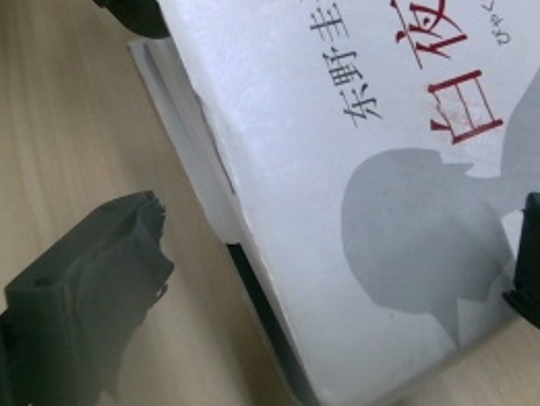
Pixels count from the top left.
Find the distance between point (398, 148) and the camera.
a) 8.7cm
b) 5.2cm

a) 8.7cm

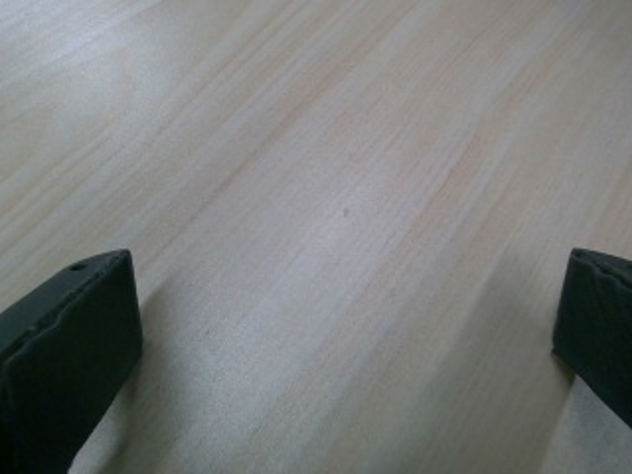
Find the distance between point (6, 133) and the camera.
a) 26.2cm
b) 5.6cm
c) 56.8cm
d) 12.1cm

d) 12.1cm

